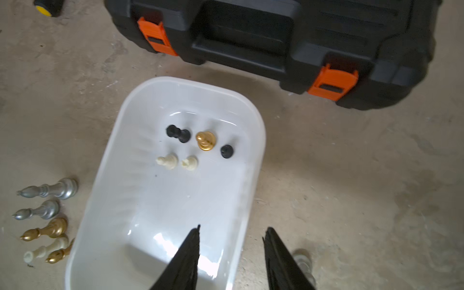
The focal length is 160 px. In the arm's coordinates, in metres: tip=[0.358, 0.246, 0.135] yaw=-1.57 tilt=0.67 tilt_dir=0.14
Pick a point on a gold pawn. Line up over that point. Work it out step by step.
Gold pawn: pixel (205, 137)
Where the gripper would land: (241, 205)
Offset right in the image ≈ -0.044 m
Offset up in the image ≈ 0.079 m
Image right, in the arm's axes = (cos(yaw), sin(yaw)) = (cos(-1.57), sin(-1.57)) = (0.001, -1.000)
Image up, in the arm's axes = (-sin(yaw), cos(yaw)) = (1.000, 0.001)
Move = offset right × image right + offset up × image up = -0.044 × (0.001, -1.000) + 0.079 × (1.000, 0.001) = (0.079, 0.044) m
New position = tip + move = (0.358, 0.246) + (0.079, 0.044) = (0.437, 0.290) m
Distance to move = √(0.079² + 0.044²) = 0.090 m
Lined up already (within 0.02 m)? 0.090 ≥ 0.02, so no
